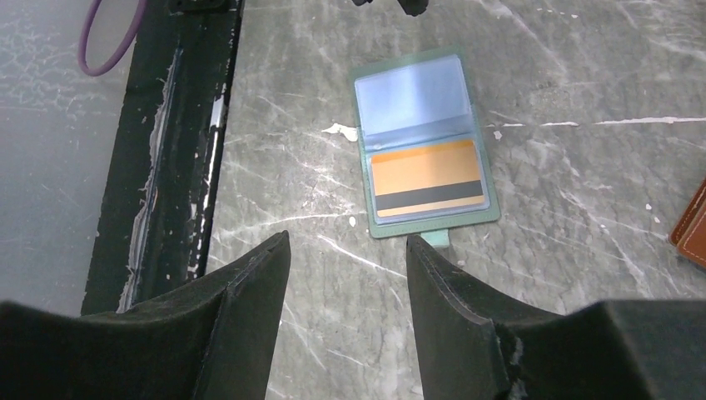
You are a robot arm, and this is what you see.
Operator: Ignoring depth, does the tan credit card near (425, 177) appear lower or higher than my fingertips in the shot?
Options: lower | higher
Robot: higher
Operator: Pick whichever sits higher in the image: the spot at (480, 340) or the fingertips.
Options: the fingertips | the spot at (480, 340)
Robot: the fingertips
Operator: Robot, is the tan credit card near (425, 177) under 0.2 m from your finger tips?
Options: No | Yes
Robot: Yes
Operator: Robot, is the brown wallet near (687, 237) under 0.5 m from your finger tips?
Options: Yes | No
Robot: Yes
